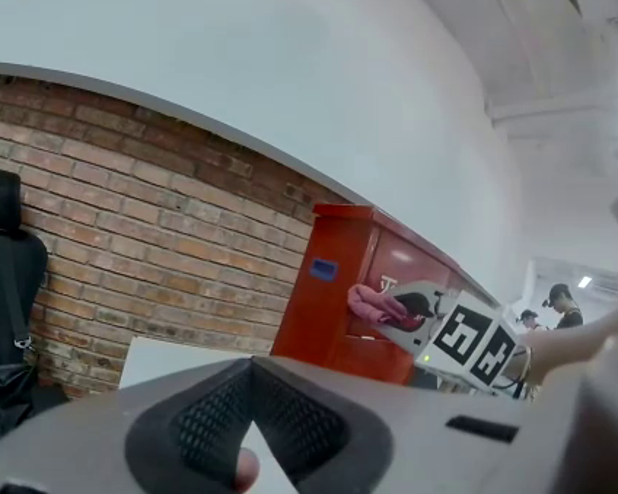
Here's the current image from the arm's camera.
distance from camera to the cloth at pixel (376, 303)	13.2 inches
the box at pixel (350, 279) z distance from camera	15.4 inches
pixel (400, 217) distance from viewpoint	36.5 inches
the box at pixel (350, 279) to pixel (145, 299) straight line	23.8 inches
greater camera distance (pixel (433, 210), pixel (102, 72))	pixel (433, 210)
est. distance pixel (110, 332) to the cloth at pixel (376, 303)	30.0 inches
pixel (145, 299) range from camera	21.6 inches
